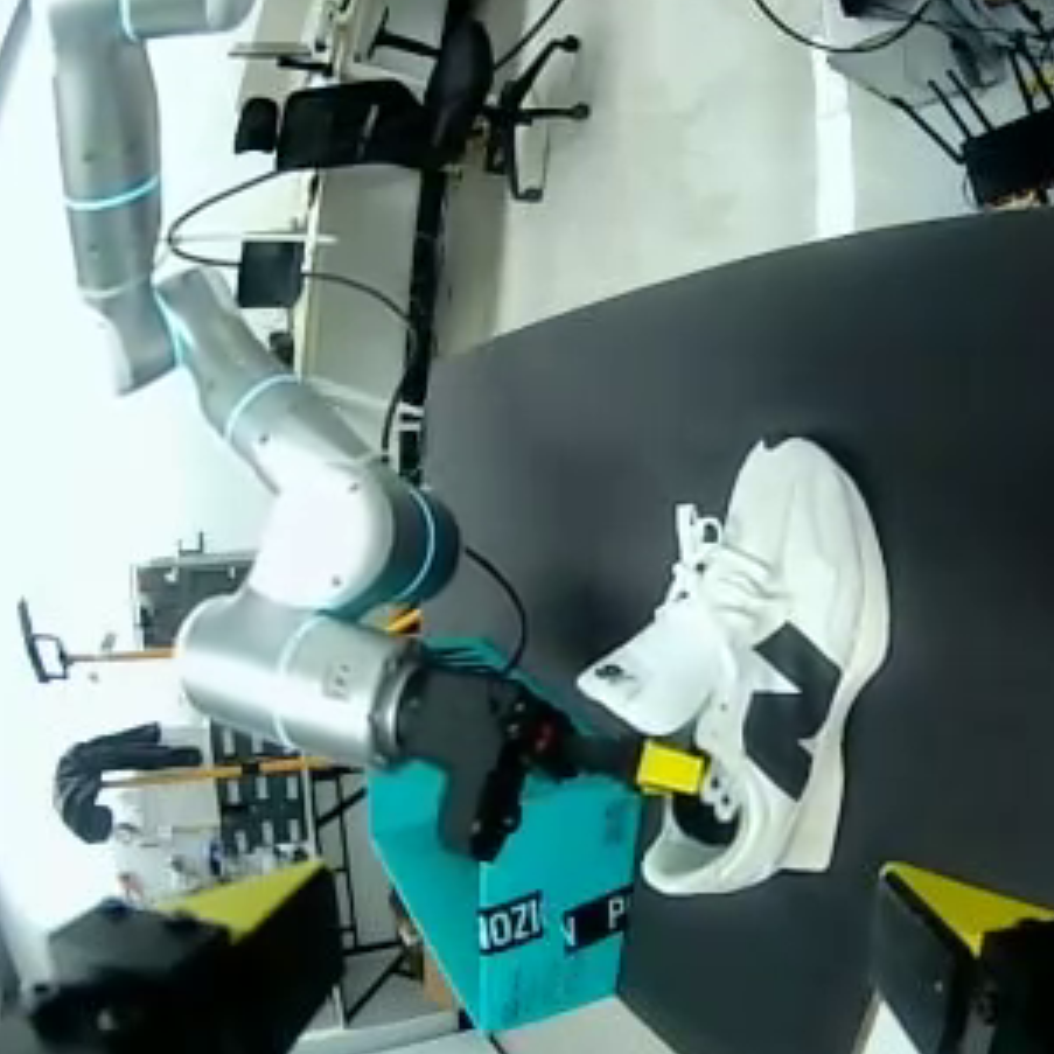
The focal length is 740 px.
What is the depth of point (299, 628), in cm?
47.4
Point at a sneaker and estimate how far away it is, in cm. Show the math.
Pixel: (768, 635)
Endpoints: (672, 894), (792, 440)
Apparent span = √((792 − 672)² + (894 − 440)²) = 470 px
Physical span ≈ 28.5 cm
Distance from the camera = focal length × physical span / apparent span = 740 × 28.5 / 470 = 44.9 cm
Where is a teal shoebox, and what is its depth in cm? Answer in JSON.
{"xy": [527, 926], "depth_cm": 62.4}
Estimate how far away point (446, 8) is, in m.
2.75
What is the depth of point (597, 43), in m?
1.95
